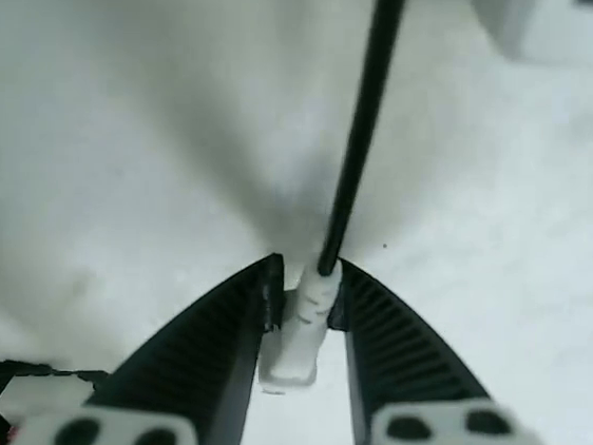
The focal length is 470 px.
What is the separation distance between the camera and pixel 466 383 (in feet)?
0.29

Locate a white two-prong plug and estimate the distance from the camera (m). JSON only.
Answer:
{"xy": [297, 325], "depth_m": 0.123}

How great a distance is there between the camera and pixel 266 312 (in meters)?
0.12

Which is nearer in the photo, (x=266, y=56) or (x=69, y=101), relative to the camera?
(x=266, y=56)

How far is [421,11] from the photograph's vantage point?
8.0 centimetres

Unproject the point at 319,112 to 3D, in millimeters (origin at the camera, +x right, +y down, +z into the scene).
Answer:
(5, -23, 98)

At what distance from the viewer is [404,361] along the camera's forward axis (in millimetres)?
94

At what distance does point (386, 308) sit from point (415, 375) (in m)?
0.02

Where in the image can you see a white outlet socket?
(568, 3)

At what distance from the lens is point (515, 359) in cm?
13.5

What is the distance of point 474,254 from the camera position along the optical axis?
0.370ft

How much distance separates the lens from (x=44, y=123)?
0.399 feet

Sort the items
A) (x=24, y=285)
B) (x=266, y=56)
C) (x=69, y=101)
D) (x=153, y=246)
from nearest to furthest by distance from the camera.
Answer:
(x=266, y=56)
(x=69, y=101)
(x=153, y=246)
(x=24, y=285)

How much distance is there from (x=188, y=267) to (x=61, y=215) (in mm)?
40

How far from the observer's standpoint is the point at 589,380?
0.435ft

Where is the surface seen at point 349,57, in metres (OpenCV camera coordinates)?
(0.010, -0.031, 0.089)

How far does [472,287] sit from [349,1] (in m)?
0.08

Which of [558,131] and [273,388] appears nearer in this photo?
[558,131]
